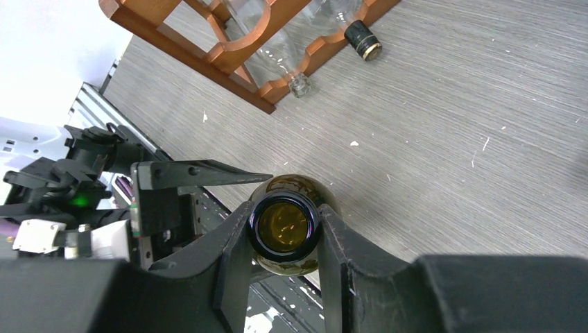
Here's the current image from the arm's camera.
Give the depth of point (224, 32) relative to the camera. Answer: 50.4 cm.
Give the depth of point (333, 86) relative to the camera. Answer: 43.7 cm.
Give the depth of point (380, 107) relative to the camera. Answer: 40.2 cm.
Give the depth of point (528, 257) relative to the camera. Answer: 3.4 cm.
Give the depth of point (66, 318) relative to the camera. Answer: 3.0 cm.
Give the depth of point (261, 175) relative to the camera. Answer: 30.0 cm.
If I'm looking through this camera, how far away is point (74, 144)? Answer: Its depth is about 45.7 cm.
Roughly how far is point (261, 175) from point (380, 107) in the actual scene? Answer: ~20.2 cm
